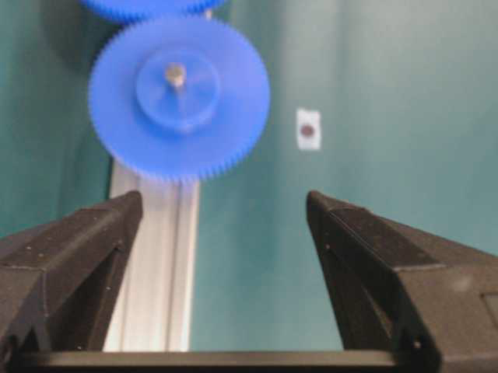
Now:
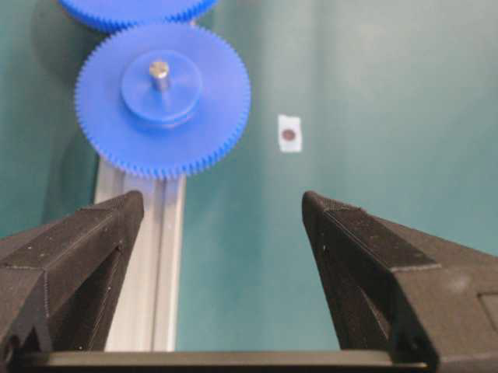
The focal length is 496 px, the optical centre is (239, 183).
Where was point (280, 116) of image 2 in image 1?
[299, 110]
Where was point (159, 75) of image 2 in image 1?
[175, 79]
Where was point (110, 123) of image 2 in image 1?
[125, 126]
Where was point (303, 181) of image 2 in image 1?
[320, 180]
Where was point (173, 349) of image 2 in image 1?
[187, 348]
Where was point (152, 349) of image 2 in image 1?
[167, 348]
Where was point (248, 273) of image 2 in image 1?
[262, 275]
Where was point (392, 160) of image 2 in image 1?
[412, 160]
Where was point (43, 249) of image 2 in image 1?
on the gripper
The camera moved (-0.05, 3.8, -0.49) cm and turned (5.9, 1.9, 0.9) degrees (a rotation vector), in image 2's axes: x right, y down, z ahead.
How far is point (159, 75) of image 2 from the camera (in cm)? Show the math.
In image 1: (175, 79)
Lens distortion: small
With the camera's turn undone = (175, 79) rotated by (-5.9, -1.9, -0.9) degrees = (158, 132)
Shift in y = 132 - 75 = 57 px
Pixels from centre = 132 - 183 = -51 px
Depth = (focal length * move down - pixels from centre * move ahead) / shift = (496 * 3.8 - (-51) * (-0.49)) / 57 = (1884.8 - 24.99) / 57 = 1859.81 / 57 = 32.6 cm
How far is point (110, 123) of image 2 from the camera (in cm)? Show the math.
In image 1: (125, 126)
Lens distortion: small
With the camera's turn undone = (125, 126) rotated by (-5.9, -1.9, -0.9) degrees = (108, 179)
Shift in y = 179 - 123 = 56 px
Pixels from centre = 179 - 183 = -4 px
Depth = (focal length * move down - pixels from centre * move ahead) / shift = (496 * 3.8 - (-4) * (-0.49)) / 56 = (1884.8 - 1.96) / 56 = 1882.84 / 56 = 33.6 cm
